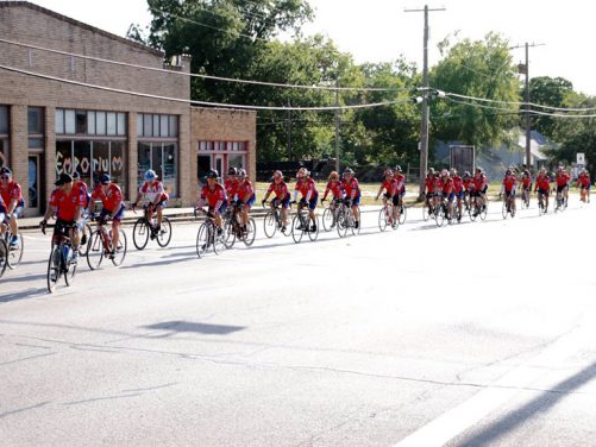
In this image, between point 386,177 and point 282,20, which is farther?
point 282,20

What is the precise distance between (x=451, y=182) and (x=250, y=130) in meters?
13.5

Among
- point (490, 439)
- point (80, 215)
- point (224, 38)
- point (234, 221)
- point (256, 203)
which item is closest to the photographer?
point (490, 439)

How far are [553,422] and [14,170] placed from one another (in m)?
28.1

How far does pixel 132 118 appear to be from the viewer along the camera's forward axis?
1490 inches

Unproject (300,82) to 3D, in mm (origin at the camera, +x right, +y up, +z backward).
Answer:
(180, 10656, -73187)

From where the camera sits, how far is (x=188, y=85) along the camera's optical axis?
135ft

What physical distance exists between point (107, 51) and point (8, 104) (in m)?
5.35

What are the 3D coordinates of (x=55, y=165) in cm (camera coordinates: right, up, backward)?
(-857, 204, -3423)

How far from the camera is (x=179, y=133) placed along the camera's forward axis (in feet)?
133

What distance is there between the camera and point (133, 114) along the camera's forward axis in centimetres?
3791

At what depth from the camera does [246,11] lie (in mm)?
74645

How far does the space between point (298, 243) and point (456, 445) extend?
18.3 meters

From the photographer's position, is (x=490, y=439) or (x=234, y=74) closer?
(x=490, y=439)

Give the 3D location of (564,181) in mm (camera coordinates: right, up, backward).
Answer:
(11860, 1880, -43036)

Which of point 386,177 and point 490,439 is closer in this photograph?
point 490,439

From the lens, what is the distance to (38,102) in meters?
33.5

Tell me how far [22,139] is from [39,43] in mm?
3590

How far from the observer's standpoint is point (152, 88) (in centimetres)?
3890

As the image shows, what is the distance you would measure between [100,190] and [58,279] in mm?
4167

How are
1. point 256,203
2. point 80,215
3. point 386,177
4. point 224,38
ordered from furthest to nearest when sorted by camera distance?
1. point 224,38
2. point 256,203
3. point 386,177
4. point 80,215

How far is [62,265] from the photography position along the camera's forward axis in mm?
15159

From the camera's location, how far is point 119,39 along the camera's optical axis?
37003mm
